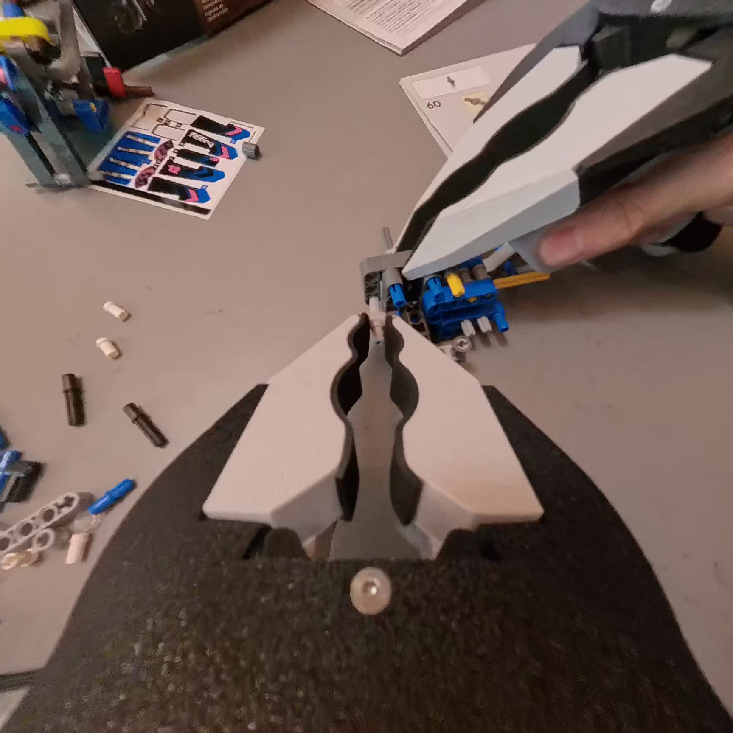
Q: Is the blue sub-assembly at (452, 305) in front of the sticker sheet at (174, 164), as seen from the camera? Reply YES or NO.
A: YES
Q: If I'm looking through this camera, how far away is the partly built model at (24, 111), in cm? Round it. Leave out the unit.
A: 17
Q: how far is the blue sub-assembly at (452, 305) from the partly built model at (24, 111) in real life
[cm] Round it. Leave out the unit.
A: 23
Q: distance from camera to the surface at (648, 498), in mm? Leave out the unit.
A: 147
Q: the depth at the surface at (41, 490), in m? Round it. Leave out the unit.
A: 0.15
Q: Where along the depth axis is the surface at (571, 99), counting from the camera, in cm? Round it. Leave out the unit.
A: 12
